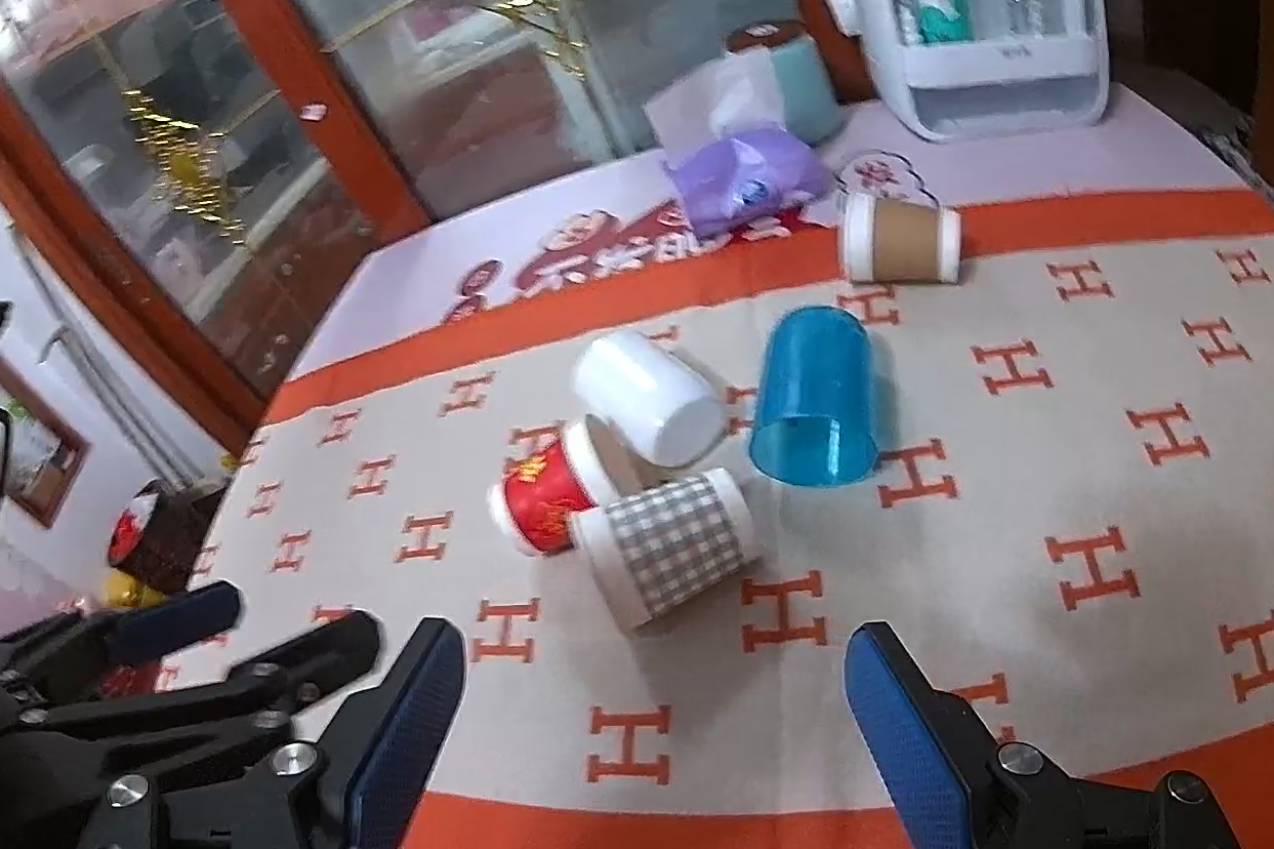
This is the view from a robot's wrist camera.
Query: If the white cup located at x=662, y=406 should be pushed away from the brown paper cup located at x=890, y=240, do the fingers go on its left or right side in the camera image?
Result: right
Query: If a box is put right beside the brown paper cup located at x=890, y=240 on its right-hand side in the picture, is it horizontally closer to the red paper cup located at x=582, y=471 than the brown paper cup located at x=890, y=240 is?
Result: no
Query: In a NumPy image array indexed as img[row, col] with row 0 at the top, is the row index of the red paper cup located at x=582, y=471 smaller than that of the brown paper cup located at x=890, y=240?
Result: no
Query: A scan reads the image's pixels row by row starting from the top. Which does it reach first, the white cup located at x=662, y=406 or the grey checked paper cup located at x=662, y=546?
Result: the white cup
